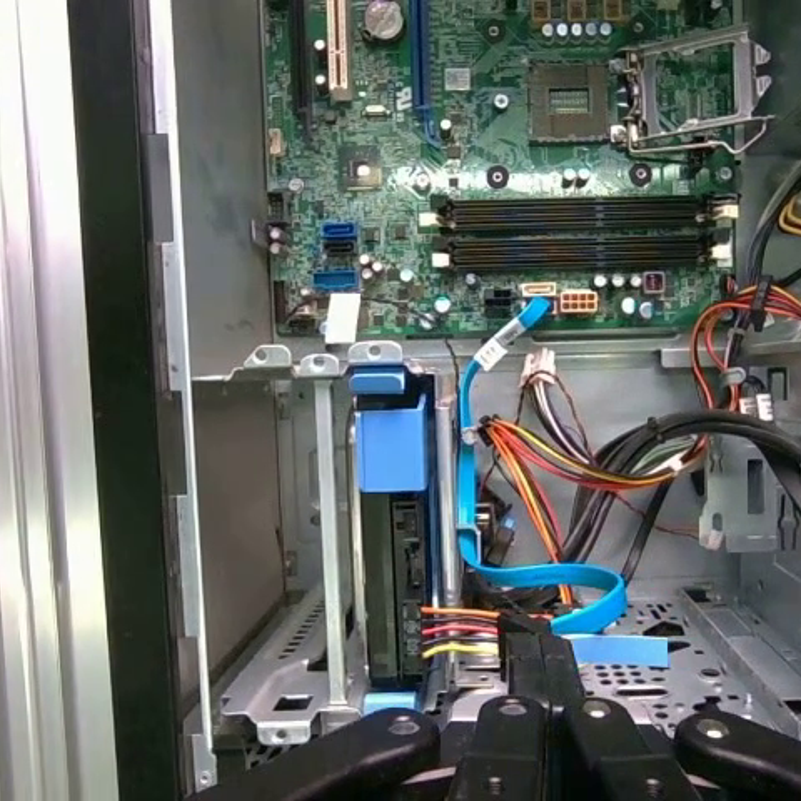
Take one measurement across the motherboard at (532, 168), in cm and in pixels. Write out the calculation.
Real span: about 24.7 cm
Edge pixels: (269, 168), (735, 168)
Span in pixels = 735 - 269 = 466 px
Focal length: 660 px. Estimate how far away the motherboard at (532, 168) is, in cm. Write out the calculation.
Depth = focal length * real span / span in pixels = 660 * 24.7 / 466 = 35.0 cm
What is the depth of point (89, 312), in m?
0.194
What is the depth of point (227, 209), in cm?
30.4
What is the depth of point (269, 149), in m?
0.349
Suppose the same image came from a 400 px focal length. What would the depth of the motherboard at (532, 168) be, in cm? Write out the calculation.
Depth = focal length * real span / span in pixels = 400 * 24.7 / 466 = 21.2 cm
